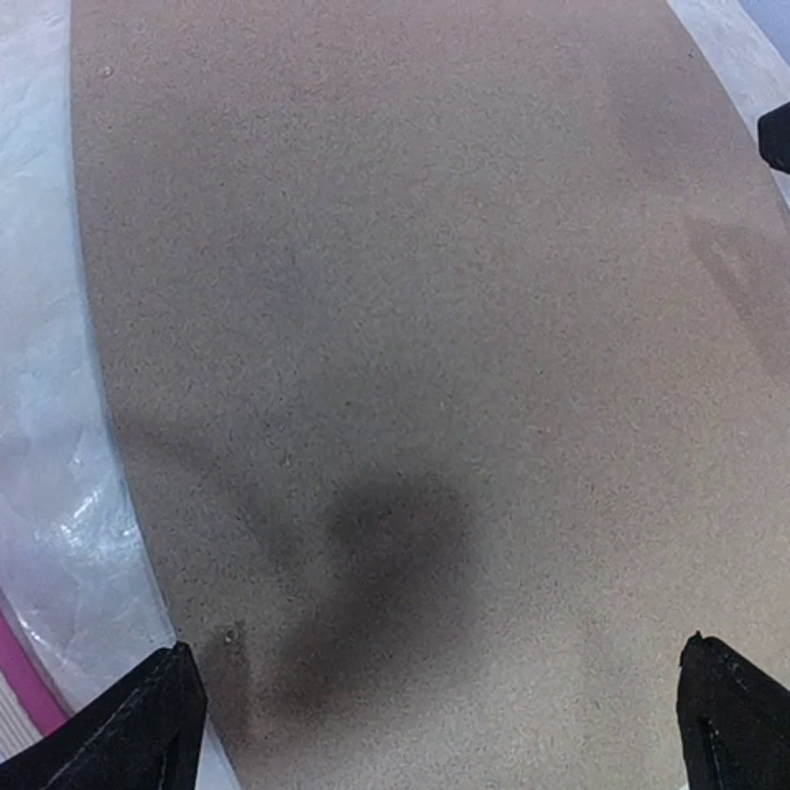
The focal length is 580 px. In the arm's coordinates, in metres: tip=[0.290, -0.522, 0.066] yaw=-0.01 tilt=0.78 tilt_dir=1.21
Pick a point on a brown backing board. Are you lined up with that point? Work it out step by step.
Brown backing board: pixel (484, 394)
Going straight down, the gripper lands at: (370, 641)
Gap right in the picture ≈ 0.034 m
Gap up in the picture ≈ 0.068 m
Picture right, in the arm's axes = (cos(yaw), sin(yaw)) = (cos(-0.01), sin(-0.01)) = (1.000, -0.010)
Picture up, in the arm's axes = (-sin(yaw), cos(yaw)) = (0.010, 1.000)
Move = gap right × picture right + gap up × picture up = 0.034 × (1.000, -0.010) + 0.068 × (0.010, 1.000) = (0.035, 0.068) m
Goal = tip + move = (0.290, -0.522) + (0.035, 0.068) = (0.325, -0.454) m
Length of the move = √(0.035² + 0.068²) = 0.076 m
Lined up (within 0.02 m)? 0.076 ≥ 0.02, so no
